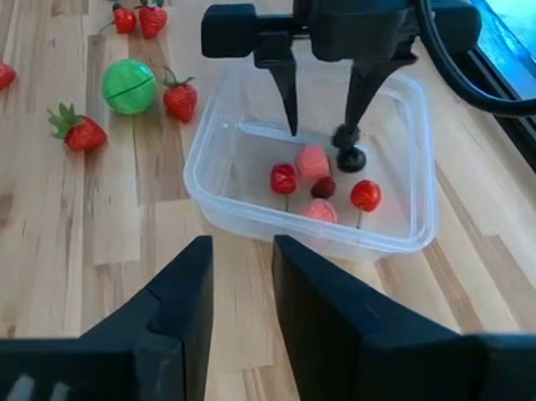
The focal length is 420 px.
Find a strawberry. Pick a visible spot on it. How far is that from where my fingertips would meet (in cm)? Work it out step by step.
Where the fingertips would meet: at (247, 254), depth ≈ 10.9 cm
Strawberry: at (83, 135), depth ≈ 35.3 cm
Forward = object depth − fingertip depth = 35.3 − 10.9 = 24.4 cm
Right of the fingertips ≈ -11.6 cm
Down from the fingertips ≈ -5.9 cm
Straight-line distance = √(forward² + right² + down²) = √(24.4² + (-11.6)² + (-5.9)²) = 27.7 cm
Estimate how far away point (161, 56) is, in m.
0.443
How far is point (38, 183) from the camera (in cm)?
34.6
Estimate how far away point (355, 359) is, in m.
0.060
